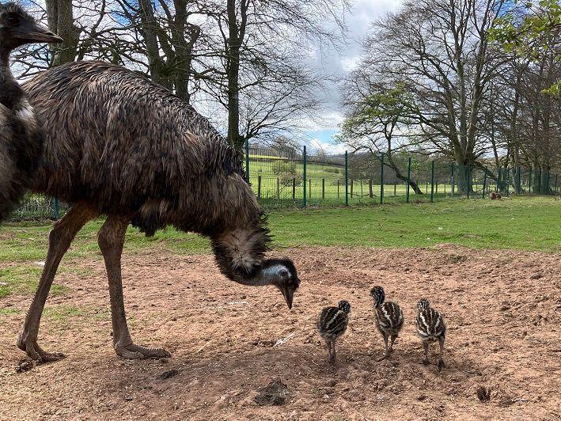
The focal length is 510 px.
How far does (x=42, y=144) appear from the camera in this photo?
371cm

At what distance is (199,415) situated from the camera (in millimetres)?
3325

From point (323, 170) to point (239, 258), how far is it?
64.8ft

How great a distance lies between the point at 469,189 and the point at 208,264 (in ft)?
96.2

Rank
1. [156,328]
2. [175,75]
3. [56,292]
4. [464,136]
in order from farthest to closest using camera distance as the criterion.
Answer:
[464,136], [175,75], [56,292], [156,328]

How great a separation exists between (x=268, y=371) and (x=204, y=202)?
1419 mm

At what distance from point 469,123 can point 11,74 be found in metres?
35.9

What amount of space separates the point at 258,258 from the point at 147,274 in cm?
453

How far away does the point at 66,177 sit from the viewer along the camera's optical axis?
3947 mm

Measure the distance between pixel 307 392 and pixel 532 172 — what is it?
1697 inches

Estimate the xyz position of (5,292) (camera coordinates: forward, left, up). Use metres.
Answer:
(7.19, 3.76, -1.12)

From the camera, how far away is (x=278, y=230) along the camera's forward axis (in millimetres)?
13824

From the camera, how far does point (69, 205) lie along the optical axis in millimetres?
4409

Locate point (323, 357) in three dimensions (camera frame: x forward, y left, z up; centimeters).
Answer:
(444, -38, -129)

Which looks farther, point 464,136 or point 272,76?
point 464,136

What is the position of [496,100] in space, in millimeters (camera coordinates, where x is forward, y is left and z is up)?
(35625, -15542, 7888)

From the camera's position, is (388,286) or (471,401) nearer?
(471,401)

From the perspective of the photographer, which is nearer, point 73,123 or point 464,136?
point 73,123

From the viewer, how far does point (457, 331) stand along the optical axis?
5.02 meters

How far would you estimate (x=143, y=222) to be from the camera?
4.06 meters

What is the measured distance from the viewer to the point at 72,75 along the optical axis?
166 inches

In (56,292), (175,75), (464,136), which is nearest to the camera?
(56,292)

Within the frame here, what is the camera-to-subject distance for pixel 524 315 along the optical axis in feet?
17.8
